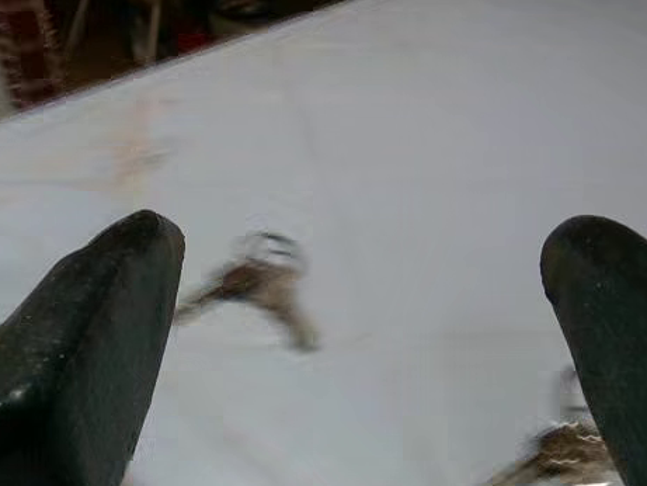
Please identify which of point <70, 142> and point <205, 437> is nearest the camera.
=> point <205, 437>
Report the depth value at point <477, 438>.
=> 19.3 cm
Does point <223, 113> sit beyond the 93 cm mark from the camera? Reply YES or NO.
=> NO
From the viewpoint of this shot, is point <250, 398> under 40 cm away? Reply YES or NO.
=> YES
What depth does the camera see point <581, 322> at?
=> 9.2 cm
Please tell me the depth of point <396, 184> as seen from the camera.
=> 31.4 cm
